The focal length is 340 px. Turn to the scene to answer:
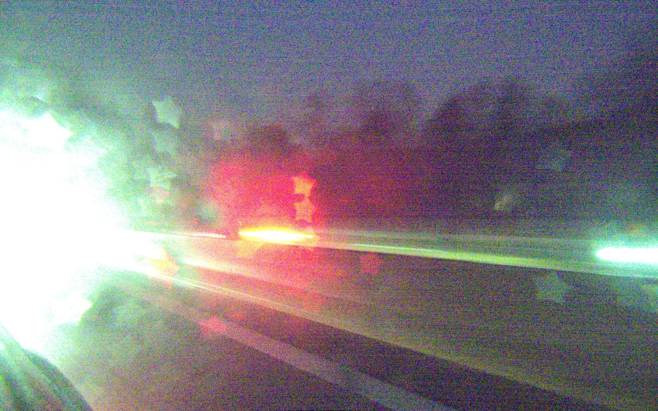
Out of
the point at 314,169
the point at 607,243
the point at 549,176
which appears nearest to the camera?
the point at 607,243

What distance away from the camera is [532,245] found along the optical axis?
76.3ft

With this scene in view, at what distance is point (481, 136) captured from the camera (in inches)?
1291

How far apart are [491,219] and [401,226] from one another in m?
7.24

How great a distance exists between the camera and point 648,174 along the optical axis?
2354 cm

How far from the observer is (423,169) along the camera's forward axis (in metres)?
34.6

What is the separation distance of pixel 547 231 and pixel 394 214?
1369 cm

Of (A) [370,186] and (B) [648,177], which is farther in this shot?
(A) [370,186]

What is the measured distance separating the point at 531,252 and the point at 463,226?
16.9 feet

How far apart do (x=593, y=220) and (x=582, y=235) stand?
1.09 m

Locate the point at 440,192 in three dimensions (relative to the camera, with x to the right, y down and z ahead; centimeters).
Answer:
(1091, -102, 3202)

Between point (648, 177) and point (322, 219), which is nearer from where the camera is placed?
point (648, 177)

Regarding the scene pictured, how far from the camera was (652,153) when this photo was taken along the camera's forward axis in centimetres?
2320

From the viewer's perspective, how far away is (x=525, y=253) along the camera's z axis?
23040mm

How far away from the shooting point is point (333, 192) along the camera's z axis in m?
43.7

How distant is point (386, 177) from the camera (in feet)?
147

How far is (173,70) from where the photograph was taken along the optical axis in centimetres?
117

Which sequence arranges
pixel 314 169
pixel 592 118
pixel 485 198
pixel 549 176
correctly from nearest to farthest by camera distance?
pixel 549 176
pixel 485 198
pixel 592 118
pixel 314 169

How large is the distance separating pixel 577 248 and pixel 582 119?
1941cm

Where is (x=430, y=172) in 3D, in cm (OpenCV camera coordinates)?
(1054, -305, 3379)

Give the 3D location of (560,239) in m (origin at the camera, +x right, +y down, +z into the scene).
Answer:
(15.00, 2.16, 21.68)

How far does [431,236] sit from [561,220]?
897 cm

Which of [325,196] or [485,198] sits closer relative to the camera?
[485,198]
